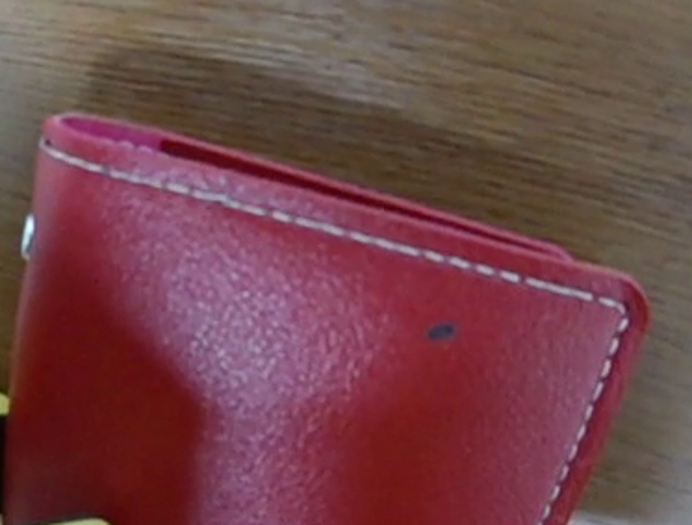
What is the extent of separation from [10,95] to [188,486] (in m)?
0.06

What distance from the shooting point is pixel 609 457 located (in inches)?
4.23

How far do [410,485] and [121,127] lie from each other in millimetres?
58

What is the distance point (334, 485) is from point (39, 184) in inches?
2.13

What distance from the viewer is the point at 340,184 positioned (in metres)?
0.10

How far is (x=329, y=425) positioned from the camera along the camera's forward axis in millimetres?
95

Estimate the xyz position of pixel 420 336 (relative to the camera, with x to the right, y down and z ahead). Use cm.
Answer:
(0.9, 0.9, 9.1)

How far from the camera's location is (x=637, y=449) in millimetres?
107

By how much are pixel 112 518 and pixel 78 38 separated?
0.222 feet

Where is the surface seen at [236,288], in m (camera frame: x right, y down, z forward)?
(-0.013, 0.003, 0.092)

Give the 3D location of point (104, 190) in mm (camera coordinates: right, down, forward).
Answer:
(-29, -9, 92)

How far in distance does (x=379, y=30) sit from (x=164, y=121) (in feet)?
0.10

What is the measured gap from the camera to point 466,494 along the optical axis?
3.72 inches

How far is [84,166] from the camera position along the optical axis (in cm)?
9.2

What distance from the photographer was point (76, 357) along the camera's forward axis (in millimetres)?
98

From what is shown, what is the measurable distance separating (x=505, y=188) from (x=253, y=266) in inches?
1.35

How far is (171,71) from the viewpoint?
0.10 m

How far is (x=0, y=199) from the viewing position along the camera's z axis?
112mm
